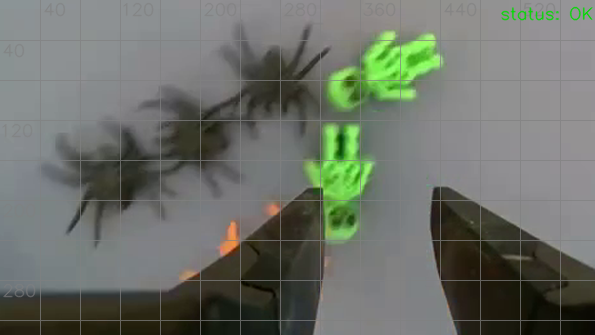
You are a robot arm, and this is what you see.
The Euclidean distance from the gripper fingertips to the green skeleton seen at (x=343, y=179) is 2cm.
